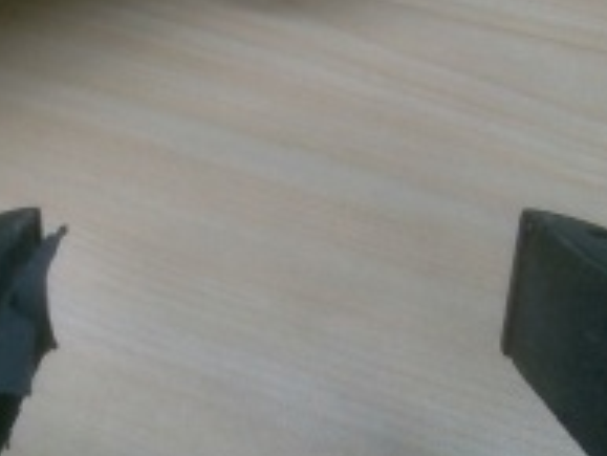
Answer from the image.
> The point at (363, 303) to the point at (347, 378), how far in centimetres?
1.8
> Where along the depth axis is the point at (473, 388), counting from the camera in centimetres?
15.2
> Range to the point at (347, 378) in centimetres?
15.0
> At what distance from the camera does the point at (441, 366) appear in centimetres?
15.3
